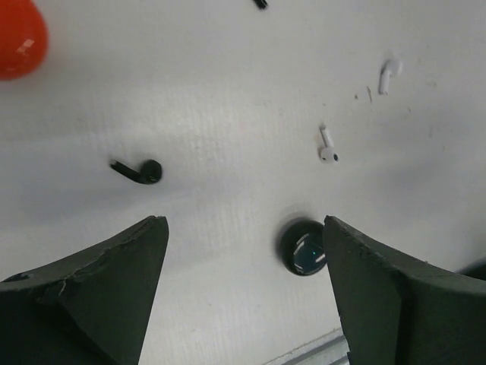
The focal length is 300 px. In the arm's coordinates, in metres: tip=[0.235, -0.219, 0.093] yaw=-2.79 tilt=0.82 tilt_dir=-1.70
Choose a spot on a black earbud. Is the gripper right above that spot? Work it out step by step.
Black earbud: at (149, 175)
Where the gripper would land: (197, 193)
Error right in the image ≈ -0.034 m
Error up in the image ≈ 0.017 m
Image right, in the arm's axes = (cos(yaw), sin(yaw)) = (cos(-2.79), sin(-2.79)) = (-0.939, -0.344)
Image up, in the arm's axes = (-sin(yaw), cos(yaw)) = (0.344, -0.939)
Move = error right × image right + error up × image up = -0.034 × (-0.939, -0.344) + 0.017 × (0.344, -0.939) = (0.038, -0.004) m
Target = tip + move = (0.235, -0.219) + (0.038, -0.004) = (0.273, -0.223) m
Distance to move = √(0.038² + (-0.004)²) = 0.038 m
Lined up (within 0.02 m)? 0.038 ≥ 0.02, so no
